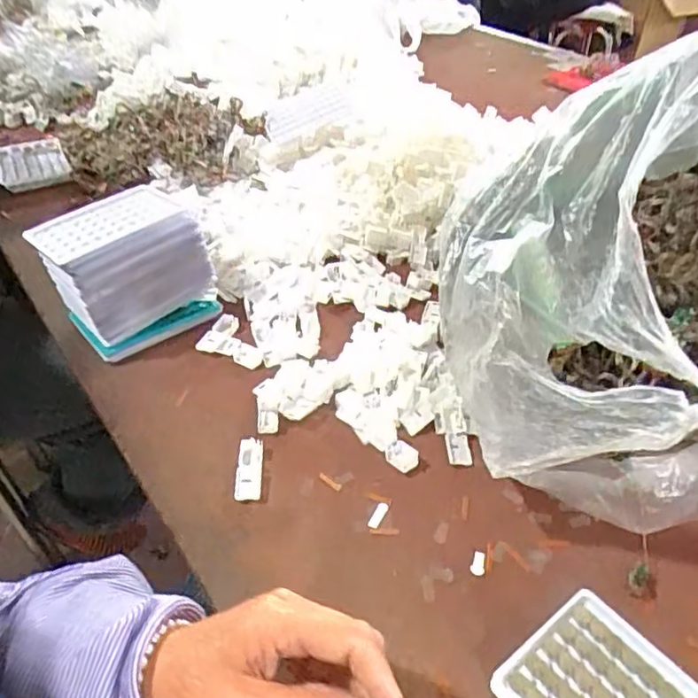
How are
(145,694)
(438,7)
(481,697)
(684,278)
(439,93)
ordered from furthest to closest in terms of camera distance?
(438,7)
(439,93)
(684,278)
(481,697)
(145,694)

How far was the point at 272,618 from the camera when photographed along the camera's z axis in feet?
1.00

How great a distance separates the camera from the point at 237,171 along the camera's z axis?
2.840ft

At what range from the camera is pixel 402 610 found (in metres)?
0.42

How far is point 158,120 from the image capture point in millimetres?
923

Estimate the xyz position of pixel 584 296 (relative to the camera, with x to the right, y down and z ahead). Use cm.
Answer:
(17.5, -3.9, 45.6)

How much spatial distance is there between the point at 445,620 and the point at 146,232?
16.53 inches

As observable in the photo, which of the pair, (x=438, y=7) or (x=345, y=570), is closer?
(x=345, y=570)

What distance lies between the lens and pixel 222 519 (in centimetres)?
46.9

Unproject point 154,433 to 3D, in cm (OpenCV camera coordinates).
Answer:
(-16.8, 7.3, 52.7)

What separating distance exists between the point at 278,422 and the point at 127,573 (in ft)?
0.61

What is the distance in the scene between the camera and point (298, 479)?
49.4cm

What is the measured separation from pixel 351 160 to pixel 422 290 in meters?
0.25

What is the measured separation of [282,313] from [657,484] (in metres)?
0.38

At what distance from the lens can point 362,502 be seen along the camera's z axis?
476mm

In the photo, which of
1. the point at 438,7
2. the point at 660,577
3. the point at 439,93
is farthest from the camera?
the point at 438,7

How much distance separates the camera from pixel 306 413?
0.54 m

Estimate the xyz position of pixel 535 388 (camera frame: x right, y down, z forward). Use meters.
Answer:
(0.117, 0.025, 0.384)

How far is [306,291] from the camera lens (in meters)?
0.67

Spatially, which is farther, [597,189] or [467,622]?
[597,189]

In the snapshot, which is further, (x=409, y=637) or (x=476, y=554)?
(x=476, y=554)

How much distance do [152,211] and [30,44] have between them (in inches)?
37.72

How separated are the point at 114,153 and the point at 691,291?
796 millimetres
